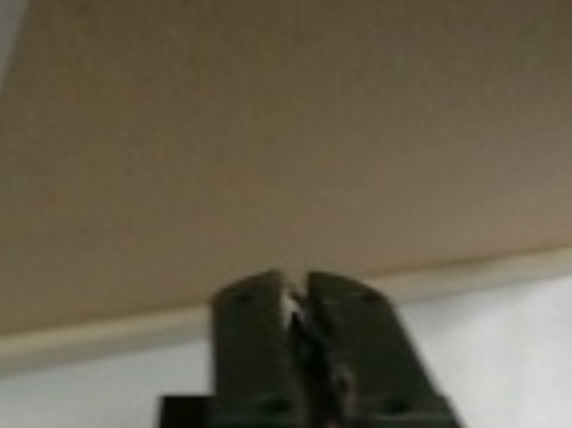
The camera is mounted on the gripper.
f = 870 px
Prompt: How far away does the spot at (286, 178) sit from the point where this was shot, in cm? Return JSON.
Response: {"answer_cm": 16.1}

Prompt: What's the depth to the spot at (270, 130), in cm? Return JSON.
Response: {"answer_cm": 14.0}

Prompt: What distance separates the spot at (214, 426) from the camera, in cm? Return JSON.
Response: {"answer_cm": 8.0}

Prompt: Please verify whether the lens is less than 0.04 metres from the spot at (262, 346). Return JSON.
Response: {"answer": false}

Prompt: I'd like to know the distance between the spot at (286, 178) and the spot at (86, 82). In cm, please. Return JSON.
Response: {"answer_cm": 5.8}

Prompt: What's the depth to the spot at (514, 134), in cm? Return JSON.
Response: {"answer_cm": 17.5}

